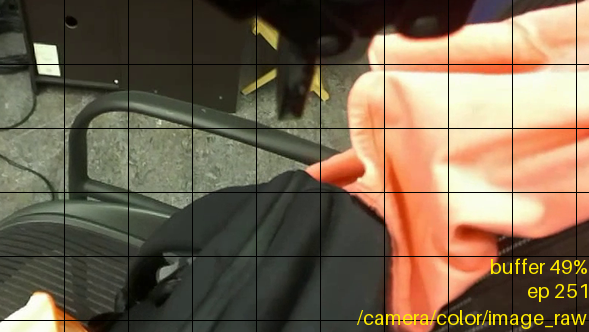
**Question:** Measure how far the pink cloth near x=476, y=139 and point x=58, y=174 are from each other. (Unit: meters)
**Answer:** About 1.28 m.

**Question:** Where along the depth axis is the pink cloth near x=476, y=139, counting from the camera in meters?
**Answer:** About 0.26 m.

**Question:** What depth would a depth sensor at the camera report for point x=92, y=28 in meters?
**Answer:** About 1.42 m.

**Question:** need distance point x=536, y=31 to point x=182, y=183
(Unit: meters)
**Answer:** About 1.20 m.

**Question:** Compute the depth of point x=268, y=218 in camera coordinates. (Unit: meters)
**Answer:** About 0.30 m.

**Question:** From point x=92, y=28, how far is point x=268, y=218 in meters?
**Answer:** About 1.30 m.

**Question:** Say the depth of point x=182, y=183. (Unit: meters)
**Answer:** About 1.44 m.

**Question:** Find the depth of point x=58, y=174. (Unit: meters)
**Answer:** About 1.35 m.

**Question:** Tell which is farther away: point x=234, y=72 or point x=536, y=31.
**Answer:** Point x=234, y=72.

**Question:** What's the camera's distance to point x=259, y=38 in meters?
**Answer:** About 1.74 m.

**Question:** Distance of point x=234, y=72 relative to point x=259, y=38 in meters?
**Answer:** About 0.24 m.

